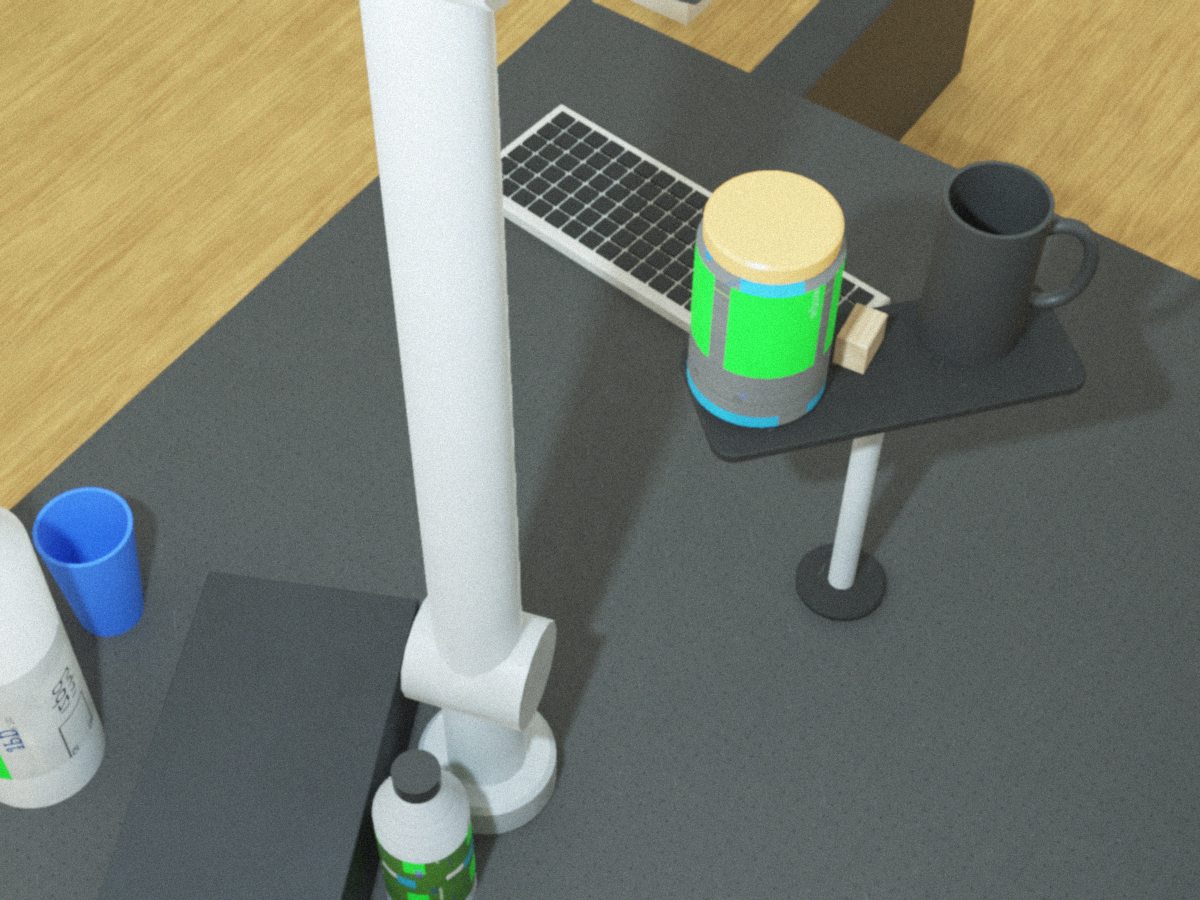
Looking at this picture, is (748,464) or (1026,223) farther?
(748,464)

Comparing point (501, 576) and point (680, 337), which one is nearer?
point (501, 576)

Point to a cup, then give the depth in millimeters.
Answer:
(87, 539), 1369 millimeters

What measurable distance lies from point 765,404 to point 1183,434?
498 millimetres

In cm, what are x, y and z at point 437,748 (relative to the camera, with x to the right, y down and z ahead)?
(-10.9, 20.1, 129.0)

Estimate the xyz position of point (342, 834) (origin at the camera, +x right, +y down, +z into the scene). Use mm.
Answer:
(-159, 238, 1187)

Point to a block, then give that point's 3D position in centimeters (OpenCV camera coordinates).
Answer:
(860, 338), at (16.2, -6.9, 119.6)

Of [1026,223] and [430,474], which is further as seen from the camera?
[1026,223]

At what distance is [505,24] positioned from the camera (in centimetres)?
290.3

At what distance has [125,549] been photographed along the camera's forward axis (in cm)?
131.4

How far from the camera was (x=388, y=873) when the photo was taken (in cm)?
121.1

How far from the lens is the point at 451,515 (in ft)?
3.383

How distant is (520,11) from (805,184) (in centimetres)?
189.6

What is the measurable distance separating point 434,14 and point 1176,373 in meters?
0.953

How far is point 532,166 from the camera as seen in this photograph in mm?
1659

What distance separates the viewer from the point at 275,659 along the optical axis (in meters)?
1.264

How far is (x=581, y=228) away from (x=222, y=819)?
631mm

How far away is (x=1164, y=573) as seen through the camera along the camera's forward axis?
4.676ft

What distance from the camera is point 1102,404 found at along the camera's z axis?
1524 millimetres
